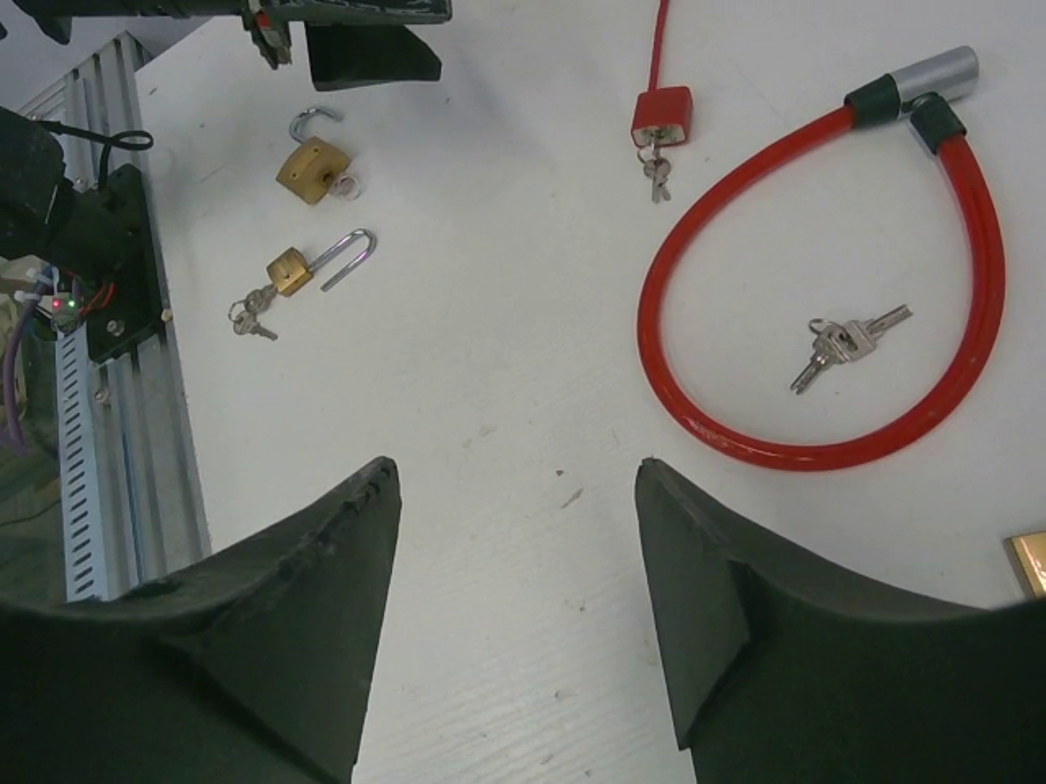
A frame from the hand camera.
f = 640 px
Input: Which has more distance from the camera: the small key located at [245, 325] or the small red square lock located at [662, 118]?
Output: The small key.
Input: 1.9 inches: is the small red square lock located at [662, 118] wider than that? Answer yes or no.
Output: No.
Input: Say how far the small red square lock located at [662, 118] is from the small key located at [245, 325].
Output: 12.7 inches.
